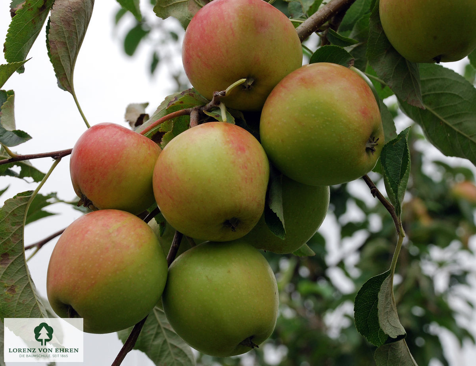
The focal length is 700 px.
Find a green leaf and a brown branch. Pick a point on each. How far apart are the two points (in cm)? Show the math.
Green leaf: pixel (396, 169), depth ≈ 42.9 cm
Brown branch: pixel (383, 202), depth ≈ 46.1 cm
Offset in the image plane ≈ 2.1 cm
Depth offset = 46.1 - 42.9 = 3.2 cm
Distance = √(offset in the image plane² + depth offset²) = √(2.1² + 3.2²) = 3.8 cm
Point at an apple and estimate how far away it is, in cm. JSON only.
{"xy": [106, 271], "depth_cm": 39.8}
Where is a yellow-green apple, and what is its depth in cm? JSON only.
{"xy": [322, 125], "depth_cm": 41.3}
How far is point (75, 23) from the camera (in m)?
0.467
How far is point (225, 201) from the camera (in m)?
0.398
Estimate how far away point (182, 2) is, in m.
0.490
